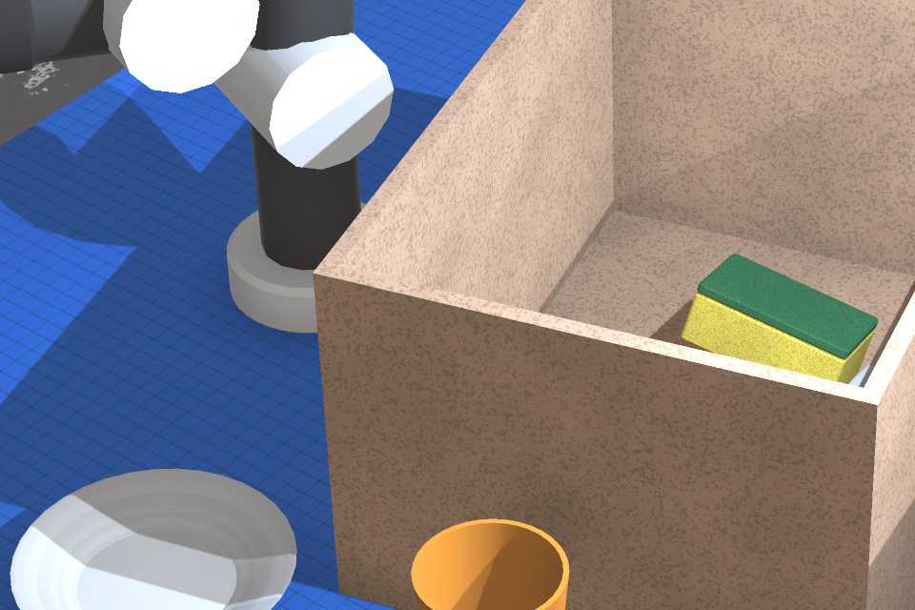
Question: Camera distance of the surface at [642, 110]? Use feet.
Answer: Approximately 6.4ft.

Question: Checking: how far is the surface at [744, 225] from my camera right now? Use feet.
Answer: Approximately 6.4ft.

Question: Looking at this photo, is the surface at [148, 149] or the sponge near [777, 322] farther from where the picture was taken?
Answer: The surface at [148, 149].

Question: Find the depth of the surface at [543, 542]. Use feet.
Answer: Approximately 5.2ft.

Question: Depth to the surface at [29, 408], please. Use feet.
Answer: Approximately 6.1ft.

